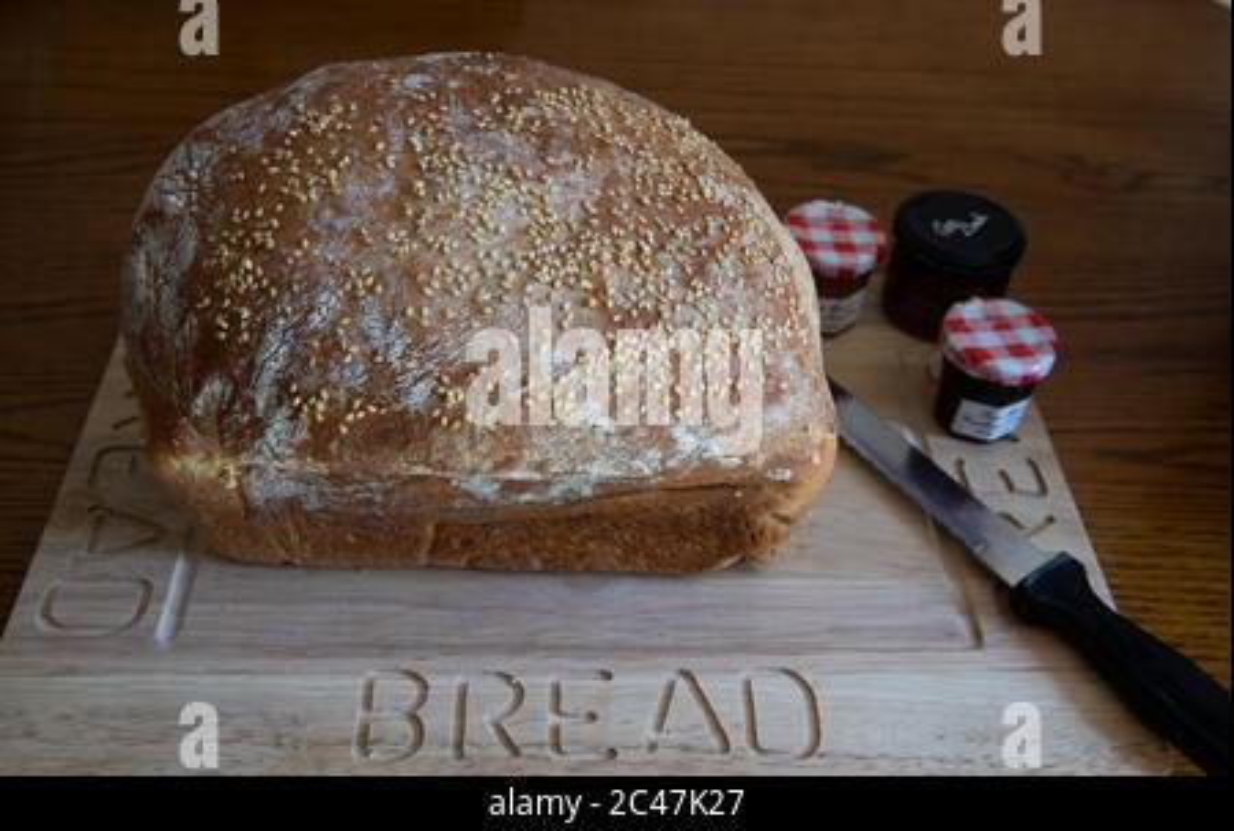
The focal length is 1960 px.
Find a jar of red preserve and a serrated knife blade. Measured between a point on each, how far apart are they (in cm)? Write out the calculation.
Jar of red preserve: at (991, 366), depth ≈ 69.3 cm
Serrated knife blade: at (936, 492), depth ≈ 68.2 cm
Difference in the image plane ≈ 4.9 cm
Depth difference = 69.3 - 68.2 = 1.1 cm
Straight-line distance = √(difference in the image plane² + depth difference²) = √(4.9² + 1.1²) = 5.0 cm
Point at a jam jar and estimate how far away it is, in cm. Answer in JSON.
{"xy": [947, 256], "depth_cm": 73.8}
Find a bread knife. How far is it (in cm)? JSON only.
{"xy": [1054, 596], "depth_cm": 64.6}
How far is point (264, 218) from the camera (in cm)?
62.8
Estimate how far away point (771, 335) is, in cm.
63.7
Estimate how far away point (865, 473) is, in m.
0.701
